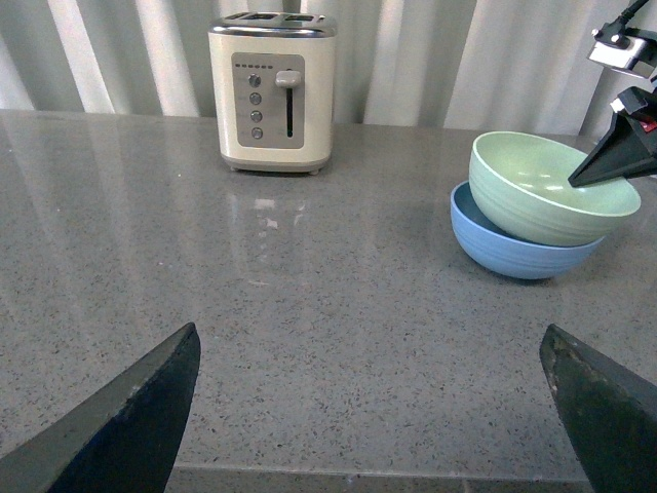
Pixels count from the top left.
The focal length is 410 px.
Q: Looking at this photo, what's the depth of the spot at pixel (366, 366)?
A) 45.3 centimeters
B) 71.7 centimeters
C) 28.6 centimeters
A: C)
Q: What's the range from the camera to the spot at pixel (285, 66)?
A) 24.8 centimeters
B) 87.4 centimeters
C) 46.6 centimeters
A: C)
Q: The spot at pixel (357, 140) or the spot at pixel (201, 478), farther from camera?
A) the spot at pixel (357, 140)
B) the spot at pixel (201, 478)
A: A)
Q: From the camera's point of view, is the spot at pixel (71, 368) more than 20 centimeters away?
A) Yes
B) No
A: A)
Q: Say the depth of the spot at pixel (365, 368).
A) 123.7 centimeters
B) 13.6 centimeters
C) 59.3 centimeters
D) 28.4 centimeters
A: D)
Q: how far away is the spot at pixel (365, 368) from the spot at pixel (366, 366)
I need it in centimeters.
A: 0.2 centimeters
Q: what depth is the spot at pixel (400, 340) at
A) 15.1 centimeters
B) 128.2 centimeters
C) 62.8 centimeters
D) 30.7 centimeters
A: D)
